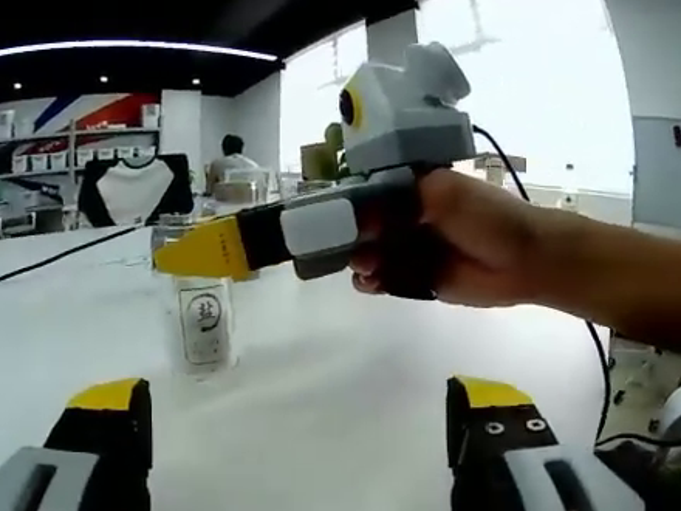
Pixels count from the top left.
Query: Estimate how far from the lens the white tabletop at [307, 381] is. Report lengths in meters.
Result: approximately 0.194 meters
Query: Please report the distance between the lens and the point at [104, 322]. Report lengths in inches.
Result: approximately 9.4 inches
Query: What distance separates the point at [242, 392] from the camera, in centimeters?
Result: approximately 17.7 centimeters
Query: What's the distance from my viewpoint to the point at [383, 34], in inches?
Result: approximately 103.9 inches
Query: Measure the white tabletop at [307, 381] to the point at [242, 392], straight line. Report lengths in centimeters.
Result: approximately 4.1 centimeters
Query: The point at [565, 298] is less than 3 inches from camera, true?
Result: no
